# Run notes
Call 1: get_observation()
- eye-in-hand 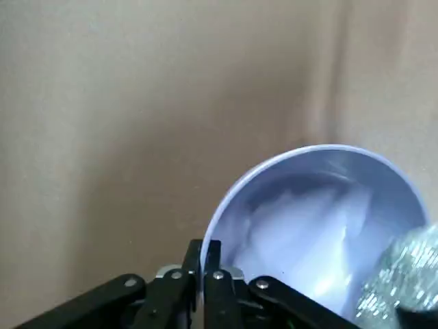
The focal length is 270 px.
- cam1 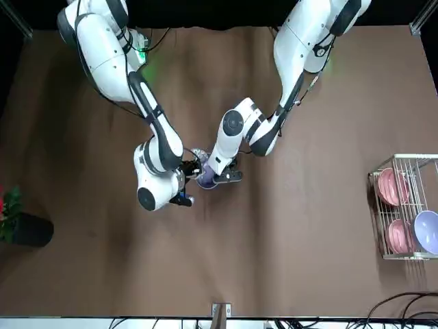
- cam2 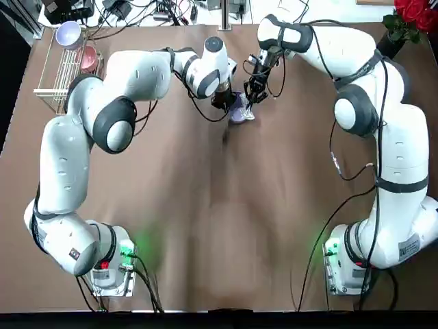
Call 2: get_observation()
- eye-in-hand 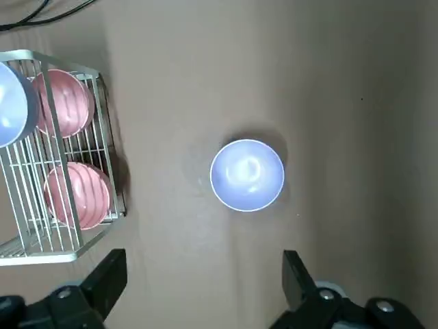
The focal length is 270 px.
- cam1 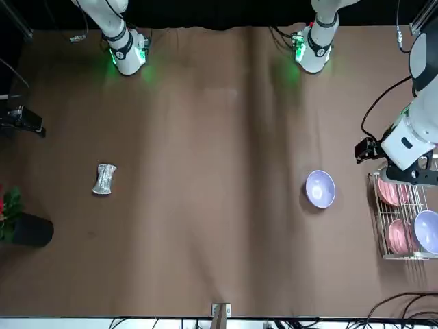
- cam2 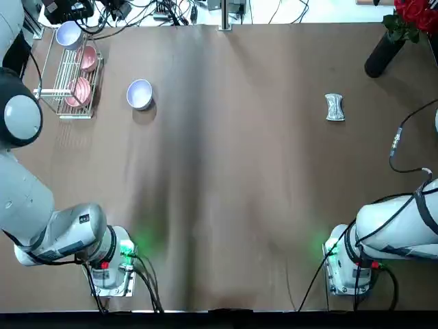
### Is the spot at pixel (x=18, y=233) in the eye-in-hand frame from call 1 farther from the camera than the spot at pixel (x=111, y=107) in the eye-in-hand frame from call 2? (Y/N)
N.

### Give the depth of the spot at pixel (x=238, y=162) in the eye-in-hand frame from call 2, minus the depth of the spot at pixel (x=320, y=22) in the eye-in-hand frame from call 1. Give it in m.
0.353

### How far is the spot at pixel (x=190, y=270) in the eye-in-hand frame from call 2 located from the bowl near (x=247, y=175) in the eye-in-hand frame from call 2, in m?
0.255

